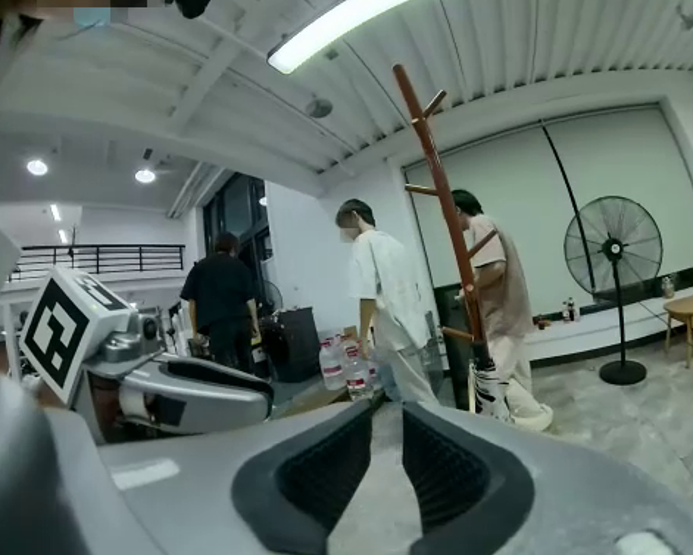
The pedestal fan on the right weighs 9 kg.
**At what distance from the camera does the spot at 370,309 appear (feet)?**
about 3.7 ft

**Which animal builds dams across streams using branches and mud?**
The beaver builds dams from branches and mud.

**what is the distance from camera to the spot at 264,295 minus the distance to the spot at 358,362
(in feet)**
about 5.5 ft

**Determine whether the spot at 467,206 is located at a distance greater than 5 ft from the camera.**
nope

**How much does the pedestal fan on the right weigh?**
9 kg

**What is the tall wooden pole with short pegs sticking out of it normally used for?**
Hanging coats and hats

**Judge whether the spot at pixel 498,392 lies more than 1 ft away from the camera.**
yep

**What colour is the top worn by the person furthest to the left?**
The top is black.

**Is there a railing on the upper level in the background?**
Yes, there is a railing on the upper level.

